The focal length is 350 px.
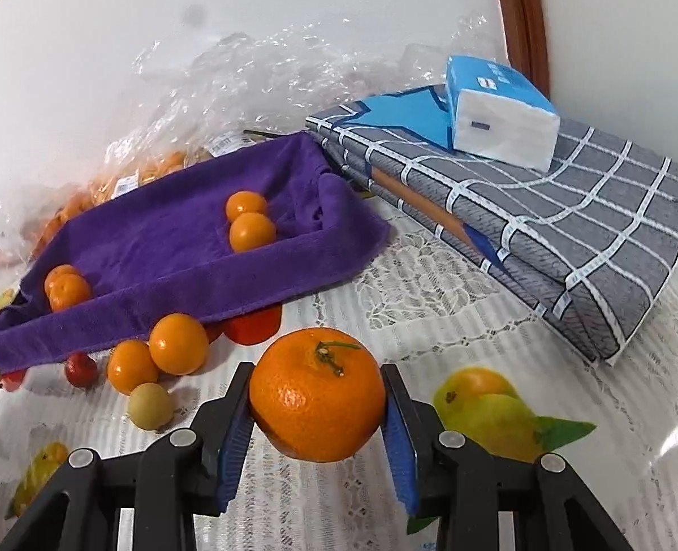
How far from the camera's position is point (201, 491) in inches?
2.40

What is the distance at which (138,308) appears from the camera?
0.192 metres

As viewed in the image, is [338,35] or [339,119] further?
[338,35]

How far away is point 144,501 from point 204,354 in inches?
5.13

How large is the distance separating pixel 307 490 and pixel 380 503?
0.099 ft

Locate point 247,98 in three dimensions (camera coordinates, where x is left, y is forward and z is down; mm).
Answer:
(118, 409, -237)

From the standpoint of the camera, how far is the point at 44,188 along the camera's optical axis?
14.32 inches

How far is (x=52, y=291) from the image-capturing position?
21.7cm

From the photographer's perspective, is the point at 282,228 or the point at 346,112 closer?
the point at 282,228

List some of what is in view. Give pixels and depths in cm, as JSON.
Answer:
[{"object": "folded grey checked cloth", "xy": [565, 222], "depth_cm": 18.1}, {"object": "blue-and-white tissue pack", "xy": [500, 117], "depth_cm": 22.7}]

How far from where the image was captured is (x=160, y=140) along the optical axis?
0.416 metres

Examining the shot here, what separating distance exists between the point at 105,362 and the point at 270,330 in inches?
4.94

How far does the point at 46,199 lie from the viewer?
0.366 metres

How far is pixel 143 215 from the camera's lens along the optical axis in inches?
13.66

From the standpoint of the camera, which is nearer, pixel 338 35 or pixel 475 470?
pixel 475 470

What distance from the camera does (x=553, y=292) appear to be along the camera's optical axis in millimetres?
143

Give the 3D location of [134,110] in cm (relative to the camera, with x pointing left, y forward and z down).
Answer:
(30.5, 42.0, -25.5)
